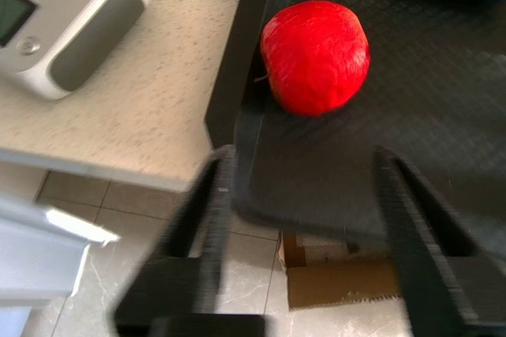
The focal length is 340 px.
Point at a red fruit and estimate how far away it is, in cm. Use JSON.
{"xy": [315, 55], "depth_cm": 21.8}
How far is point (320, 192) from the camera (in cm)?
25.6
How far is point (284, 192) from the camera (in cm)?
25.7
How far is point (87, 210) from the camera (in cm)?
115.4
